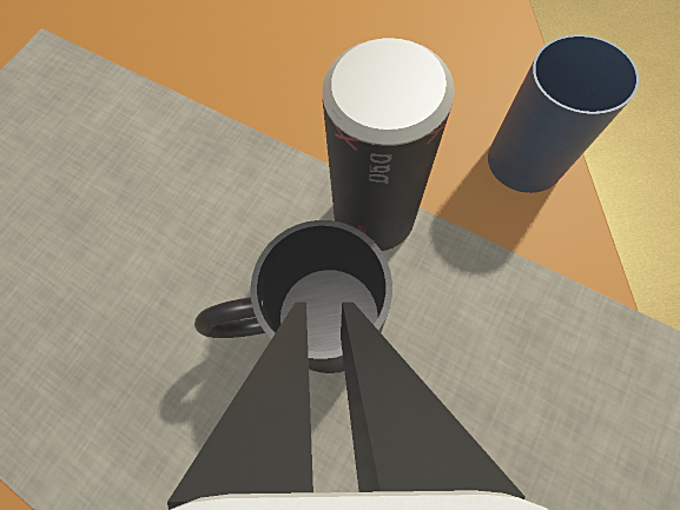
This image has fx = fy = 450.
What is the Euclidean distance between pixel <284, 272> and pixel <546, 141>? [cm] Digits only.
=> 16.2
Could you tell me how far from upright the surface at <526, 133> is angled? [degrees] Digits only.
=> 0
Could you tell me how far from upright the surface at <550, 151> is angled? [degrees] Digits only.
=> 0
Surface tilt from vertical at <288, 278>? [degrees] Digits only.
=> 0
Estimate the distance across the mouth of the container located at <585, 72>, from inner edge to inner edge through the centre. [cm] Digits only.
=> 4.8
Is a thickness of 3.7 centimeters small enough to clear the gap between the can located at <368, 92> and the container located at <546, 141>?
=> Yep
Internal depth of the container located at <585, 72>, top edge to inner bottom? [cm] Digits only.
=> 8.1
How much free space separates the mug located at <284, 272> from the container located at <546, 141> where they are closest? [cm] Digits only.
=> 11.4
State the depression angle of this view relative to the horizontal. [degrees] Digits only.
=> 71
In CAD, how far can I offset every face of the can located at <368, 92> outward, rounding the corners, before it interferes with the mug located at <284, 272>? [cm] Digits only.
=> 1.5
